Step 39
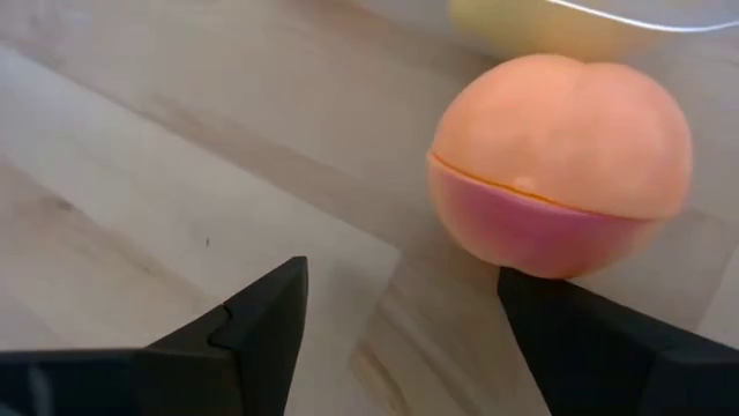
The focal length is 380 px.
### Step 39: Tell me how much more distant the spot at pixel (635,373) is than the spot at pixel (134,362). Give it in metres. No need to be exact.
Approximately 0.03 m.

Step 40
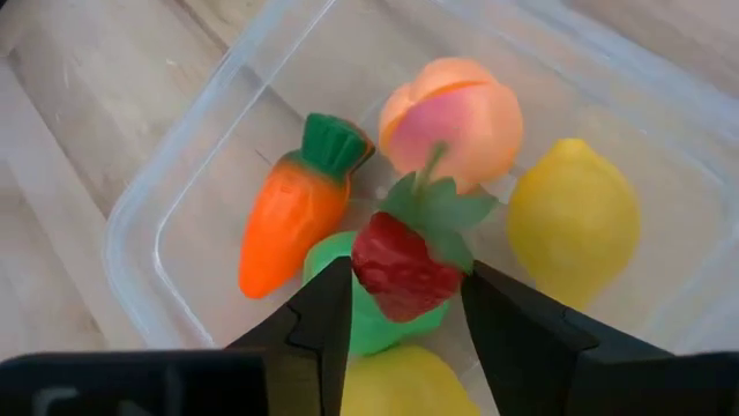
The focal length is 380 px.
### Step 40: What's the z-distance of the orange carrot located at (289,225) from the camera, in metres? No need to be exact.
Maybe 0.16 m.

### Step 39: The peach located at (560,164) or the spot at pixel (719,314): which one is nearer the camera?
The peach located at (560,164) is nearer the lens.

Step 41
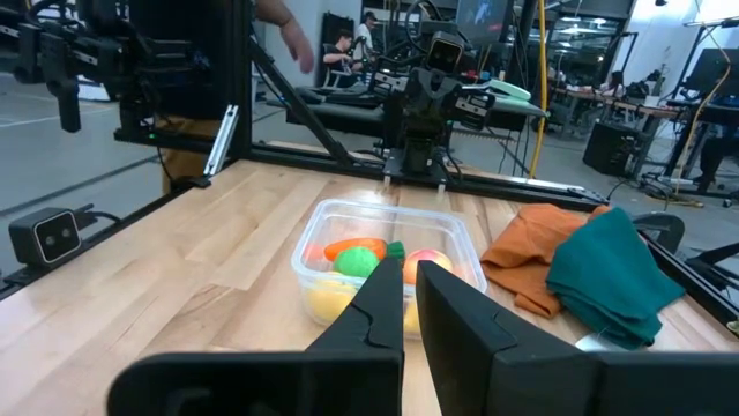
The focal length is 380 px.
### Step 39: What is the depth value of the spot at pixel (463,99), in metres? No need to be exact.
0.08 m.

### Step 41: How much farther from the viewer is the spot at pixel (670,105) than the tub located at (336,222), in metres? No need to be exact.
3.18 m, approximately.

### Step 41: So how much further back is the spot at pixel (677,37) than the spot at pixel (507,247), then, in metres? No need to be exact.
Something like 3.27 m.

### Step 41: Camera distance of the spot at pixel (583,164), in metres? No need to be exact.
Approximately 4.61 m.

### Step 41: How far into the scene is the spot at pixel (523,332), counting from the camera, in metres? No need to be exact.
Roughly 0.07 m.

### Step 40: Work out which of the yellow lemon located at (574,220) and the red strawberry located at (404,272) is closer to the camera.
the red strawberry

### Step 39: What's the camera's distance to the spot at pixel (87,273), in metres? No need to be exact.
0.14 m, roughly.

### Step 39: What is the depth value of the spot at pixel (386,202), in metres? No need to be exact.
Approximately 0.12 m.

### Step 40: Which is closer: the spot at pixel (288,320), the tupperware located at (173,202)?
The spot at pixel (288,320) is in front.

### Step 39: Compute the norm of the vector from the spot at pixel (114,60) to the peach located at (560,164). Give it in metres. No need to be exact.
Somewhere around 0.17 m.

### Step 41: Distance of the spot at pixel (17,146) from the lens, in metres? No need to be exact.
Approximately 2.81 m.

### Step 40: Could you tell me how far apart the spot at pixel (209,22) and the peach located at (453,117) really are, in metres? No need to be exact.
Roughly 0.19 m in a straight line.

